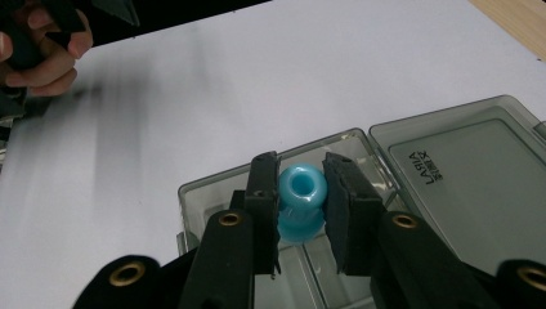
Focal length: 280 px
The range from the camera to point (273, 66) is 29.2 centimetres.
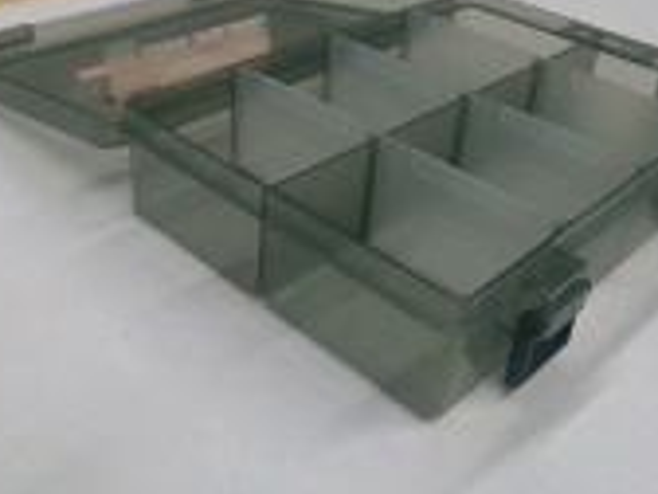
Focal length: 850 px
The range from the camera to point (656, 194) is 26.9 centimetres.
